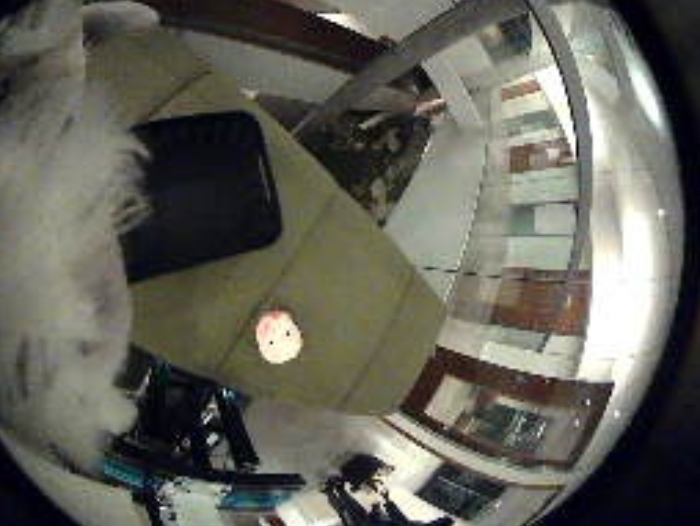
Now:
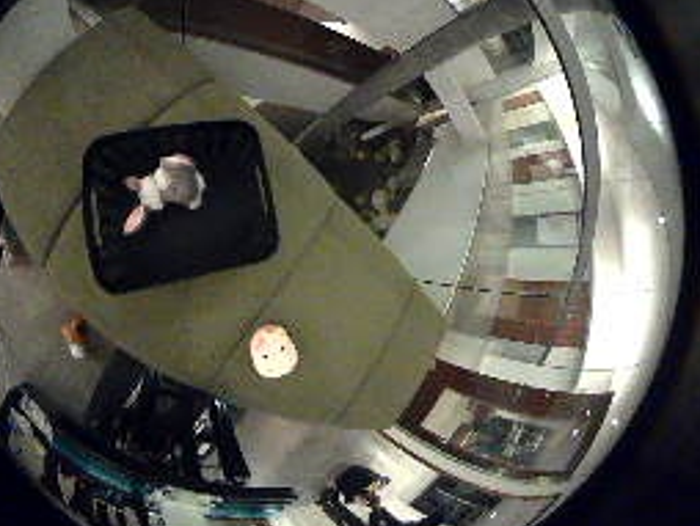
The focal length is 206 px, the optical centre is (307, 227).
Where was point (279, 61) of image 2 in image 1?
[275, 52]
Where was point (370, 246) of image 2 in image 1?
[370, 234]
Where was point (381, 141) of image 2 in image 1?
[380, 130]
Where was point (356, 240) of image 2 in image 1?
[357, 228]
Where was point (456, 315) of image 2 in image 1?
[455, 302]
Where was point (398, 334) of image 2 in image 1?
[399, 320]
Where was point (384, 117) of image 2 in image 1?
[382, 106]
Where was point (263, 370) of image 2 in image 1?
[269, 356]
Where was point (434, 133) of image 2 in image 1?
[431, 122]
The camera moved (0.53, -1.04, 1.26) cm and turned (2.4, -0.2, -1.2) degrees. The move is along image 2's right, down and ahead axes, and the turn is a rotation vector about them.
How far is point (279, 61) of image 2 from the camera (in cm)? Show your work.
Match in image 1: (275, 52)
Lens distortion: too large to triangulate
Depth by eye ≈ 351.4 cm
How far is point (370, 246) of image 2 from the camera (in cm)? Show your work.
Match in image 1: (370, 234)
Lens distortion: small
Without the rotation = (370, 234) rotated by (-2.4, 0.2, 1.2) degrees = (371, 244)
Disparity in y = 244 - 246 = -2 px, too small to triangulate
Depth by eye ≈ 73.5 cm
